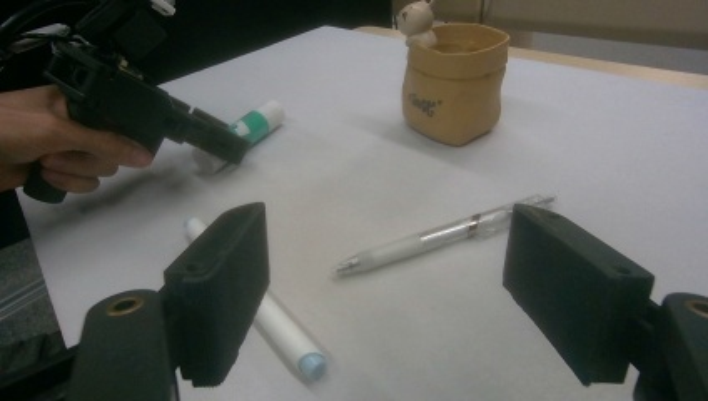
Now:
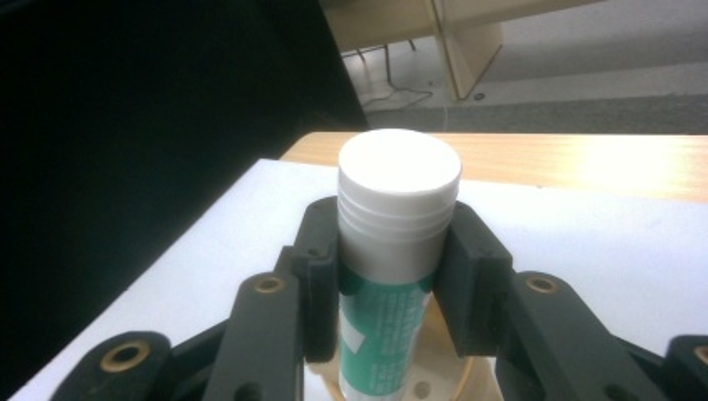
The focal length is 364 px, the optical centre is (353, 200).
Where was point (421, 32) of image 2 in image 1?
[463, 17]
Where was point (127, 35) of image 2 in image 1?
out of view
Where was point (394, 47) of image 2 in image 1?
hidden
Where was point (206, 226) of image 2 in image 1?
[275, 50]
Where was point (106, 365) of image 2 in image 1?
on the gripper
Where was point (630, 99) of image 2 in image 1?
hidden
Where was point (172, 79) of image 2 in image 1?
out of view
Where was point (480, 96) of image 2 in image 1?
hidden
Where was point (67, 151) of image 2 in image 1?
out of view
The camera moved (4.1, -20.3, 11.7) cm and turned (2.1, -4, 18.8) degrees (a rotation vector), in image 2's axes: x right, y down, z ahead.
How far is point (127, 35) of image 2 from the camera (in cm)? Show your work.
Same point in image 1: out of view, so can't triangulate
Depth ≈ 90.5 cm
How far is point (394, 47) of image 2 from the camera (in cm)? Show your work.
Same point in image 1: hidden, so can't triangulate
Depth ≈ 259.3 cm
